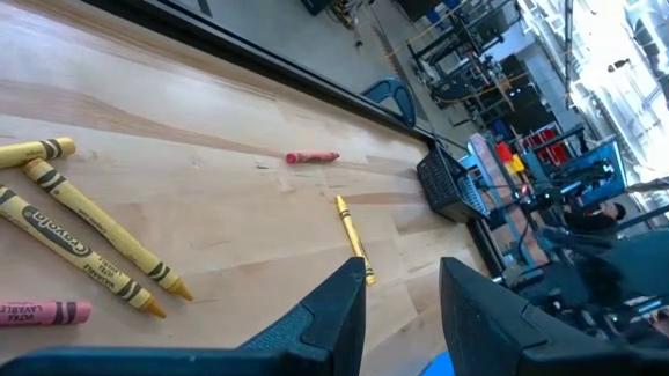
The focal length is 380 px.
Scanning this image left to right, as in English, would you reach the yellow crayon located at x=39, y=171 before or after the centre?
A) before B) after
A)
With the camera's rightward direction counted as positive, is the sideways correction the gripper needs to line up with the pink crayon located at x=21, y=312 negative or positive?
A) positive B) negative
B)
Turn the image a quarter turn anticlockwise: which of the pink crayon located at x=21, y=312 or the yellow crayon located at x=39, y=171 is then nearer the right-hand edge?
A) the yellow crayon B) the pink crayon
B)
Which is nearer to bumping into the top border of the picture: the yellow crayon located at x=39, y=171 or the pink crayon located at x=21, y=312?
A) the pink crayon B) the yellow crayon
B)
